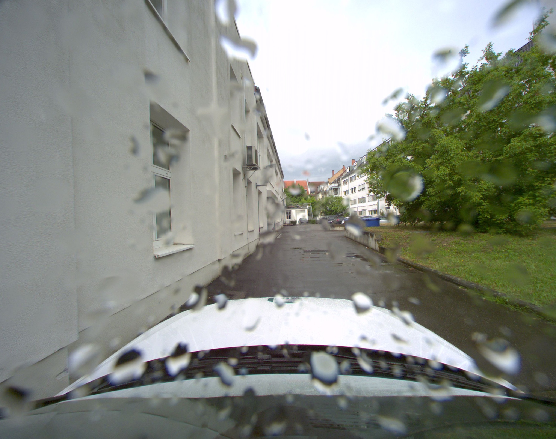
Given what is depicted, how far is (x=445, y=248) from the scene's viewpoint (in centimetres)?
720

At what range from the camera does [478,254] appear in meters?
6.28

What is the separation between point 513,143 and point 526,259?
11.3 ft

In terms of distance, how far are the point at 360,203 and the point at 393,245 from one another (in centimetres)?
4465

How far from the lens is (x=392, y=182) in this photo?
10.4 metres

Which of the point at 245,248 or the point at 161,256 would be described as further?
the point at 245,248

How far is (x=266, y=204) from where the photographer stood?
52.5 ft

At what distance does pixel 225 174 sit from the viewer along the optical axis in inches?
234

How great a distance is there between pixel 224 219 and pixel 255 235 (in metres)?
4.80

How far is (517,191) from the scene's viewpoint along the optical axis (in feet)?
26.7

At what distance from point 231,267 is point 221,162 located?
3.01 meters

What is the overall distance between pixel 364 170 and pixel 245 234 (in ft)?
25.3

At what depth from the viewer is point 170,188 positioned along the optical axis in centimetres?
412

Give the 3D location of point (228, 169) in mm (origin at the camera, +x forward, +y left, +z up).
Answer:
(6230, 1599, 1429)

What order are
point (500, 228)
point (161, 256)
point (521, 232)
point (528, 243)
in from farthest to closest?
point (500, 228)
point (521, 232)
point (528, 243)
point (161, 256)

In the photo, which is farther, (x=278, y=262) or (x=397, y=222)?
(x=397, y=222)

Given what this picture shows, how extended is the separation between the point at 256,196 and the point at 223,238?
5970mm

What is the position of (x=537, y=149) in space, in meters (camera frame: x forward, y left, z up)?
(7.33, -9.00, 2.38)

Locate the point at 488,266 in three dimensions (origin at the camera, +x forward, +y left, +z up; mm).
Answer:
(5338, -5315, -1211)

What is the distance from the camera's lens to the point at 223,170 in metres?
5.86

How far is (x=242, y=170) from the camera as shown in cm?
826

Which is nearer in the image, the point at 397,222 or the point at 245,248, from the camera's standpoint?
the point at 245,248

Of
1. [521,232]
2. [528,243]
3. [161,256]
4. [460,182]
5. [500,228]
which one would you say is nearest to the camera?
[161,256]
